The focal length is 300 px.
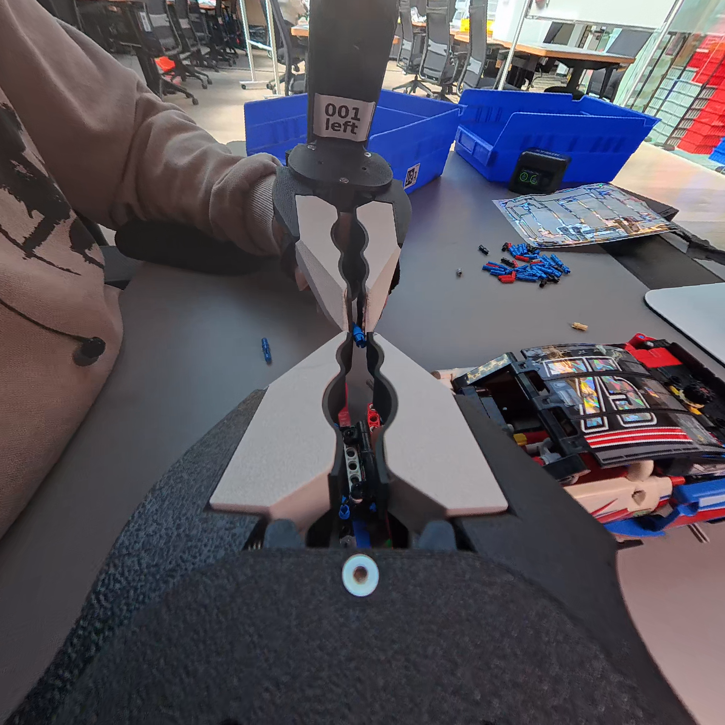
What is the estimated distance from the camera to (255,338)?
10.59 inches

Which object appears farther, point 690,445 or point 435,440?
point 690,445

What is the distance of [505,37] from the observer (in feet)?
9.994

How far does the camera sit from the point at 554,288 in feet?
1.140

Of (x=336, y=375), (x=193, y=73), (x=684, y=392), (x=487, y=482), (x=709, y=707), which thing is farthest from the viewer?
(x=193, y=73)

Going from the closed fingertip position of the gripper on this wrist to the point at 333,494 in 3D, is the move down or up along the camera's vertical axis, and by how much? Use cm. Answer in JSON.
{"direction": "down", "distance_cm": 4.6}

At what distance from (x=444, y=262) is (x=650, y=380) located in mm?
244

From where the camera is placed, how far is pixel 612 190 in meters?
0.478

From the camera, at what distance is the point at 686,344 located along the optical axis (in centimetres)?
29.5

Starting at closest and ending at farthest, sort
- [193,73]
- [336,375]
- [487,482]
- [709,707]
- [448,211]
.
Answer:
[487,482], [336,375], [709,707], [448,211], [193,73]

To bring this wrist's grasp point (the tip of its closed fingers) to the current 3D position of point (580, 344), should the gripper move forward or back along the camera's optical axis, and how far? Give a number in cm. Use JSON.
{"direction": "forward", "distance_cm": 3.2}

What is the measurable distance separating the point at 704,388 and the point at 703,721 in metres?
0.159

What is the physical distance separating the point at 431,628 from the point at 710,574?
23.6 centimetres

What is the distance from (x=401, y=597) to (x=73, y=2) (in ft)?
13.373

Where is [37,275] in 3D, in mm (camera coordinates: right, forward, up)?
(-205, 192, 55)

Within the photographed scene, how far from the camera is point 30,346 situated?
7.11 inches

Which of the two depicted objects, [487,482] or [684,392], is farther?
[684,392]

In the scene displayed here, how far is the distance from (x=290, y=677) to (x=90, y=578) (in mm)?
184

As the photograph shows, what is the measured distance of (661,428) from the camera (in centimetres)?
14.9

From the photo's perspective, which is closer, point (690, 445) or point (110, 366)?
point (690, 445)

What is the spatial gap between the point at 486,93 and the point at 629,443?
766mm

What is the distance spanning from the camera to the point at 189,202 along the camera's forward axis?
11.91 inches

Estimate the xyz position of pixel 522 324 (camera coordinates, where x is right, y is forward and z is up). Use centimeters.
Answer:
(15.9, 30.2, 3.8)

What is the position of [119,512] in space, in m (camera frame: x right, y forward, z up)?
(-0.138, 0.173, -0.086)

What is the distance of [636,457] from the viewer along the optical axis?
0.448ft

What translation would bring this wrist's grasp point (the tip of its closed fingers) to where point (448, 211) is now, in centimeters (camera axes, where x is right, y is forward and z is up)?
(13.3, 31.5, 21.8)

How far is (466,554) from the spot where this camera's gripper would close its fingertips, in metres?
0.112
